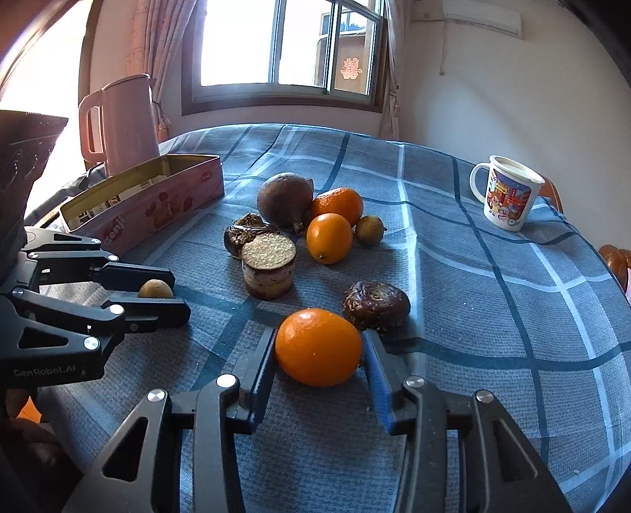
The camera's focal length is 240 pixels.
1. Distance of the spot at pixel (163, 202) relative to the spot at pixel (174, 367) in mm?
172 millimetres.
2. Guess how far the spot at pixel (174, 367) is from the lens. Answer in mm.
105 millimetres.
3. Find the real distance, not the image one, between the spot at pixel (421, 263) and the spot at pixel (511, 309). Answer in mm.
95 millimetres.
4. Say whether the spot at pixel (267, 186) is located less than 400 millimetres from the camera that shot this.
Yes.
5. How much distance separates the camera from the spot at pixel (511, 309) in mm?
156 millimetres.
6. How far is the spot at pixel (421, 263) from me, looking through this camera in mm?
178 millimetres.
7. Depth reading at the spot at pixel (163, 202) in mm?
200 millimetres.
